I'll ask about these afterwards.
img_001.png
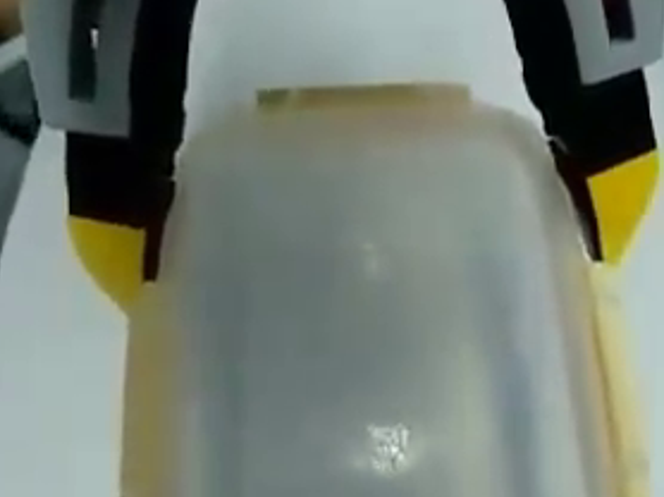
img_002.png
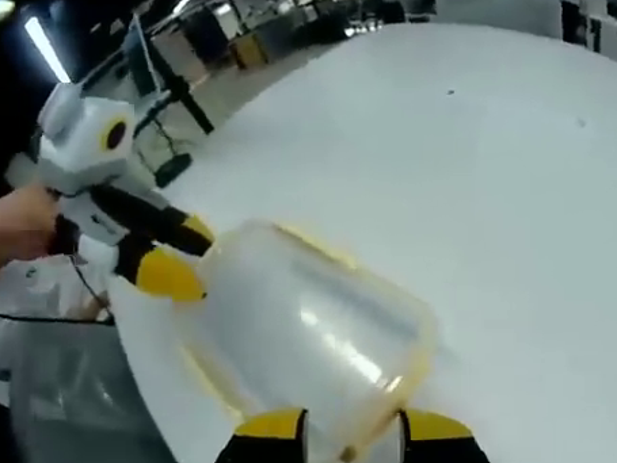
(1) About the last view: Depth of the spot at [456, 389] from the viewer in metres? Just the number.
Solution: 0.152
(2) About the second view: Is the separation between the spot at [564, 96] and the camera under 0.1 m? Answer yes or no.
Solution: no
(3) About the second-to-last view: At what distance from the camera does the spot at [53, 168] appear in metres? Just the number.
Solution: 0.233
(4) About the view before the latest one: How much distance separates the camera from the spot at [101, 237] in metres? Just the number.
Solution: 0.123
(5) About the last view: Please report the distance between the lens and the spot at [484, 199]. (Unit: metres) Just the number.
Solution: 0.235
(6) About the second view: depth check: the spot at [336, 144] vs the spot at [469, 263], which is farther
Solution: spot at [336, 144]
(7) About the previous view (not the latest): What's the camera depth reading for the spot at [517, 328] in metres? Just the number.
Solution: 0.150
